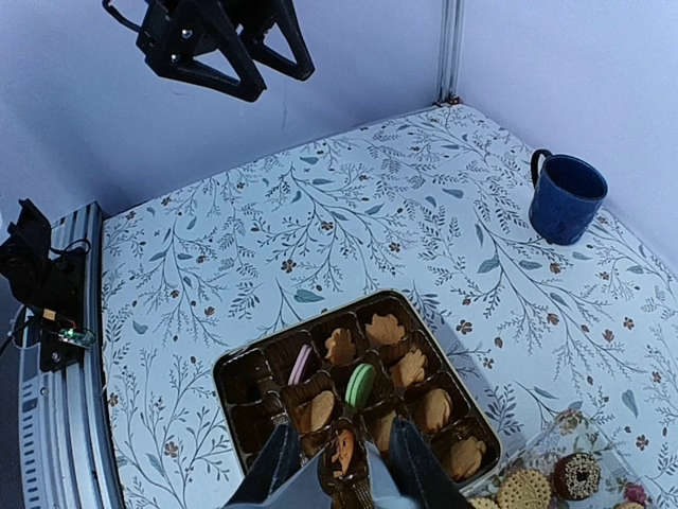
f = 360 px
Input: Horizontally in the photo, is the path from the floral tray at (573, 432) to the orange cookie at (434, 410) to the right or to the left?
Output: Left
Input: width of the brown cookie at (340, 347) more than 2 inches? Answer yes or no.
Output: No
Input: Relative to the brown cookie at (340, 347), which way is the floral tray at (573, 432) in the photo: right or left?
Output: Right
Input: Compared to the floral tray at (573, 432), which way vertically is the brown cookie at (340, 347) in the image, down or up?
Output: Up
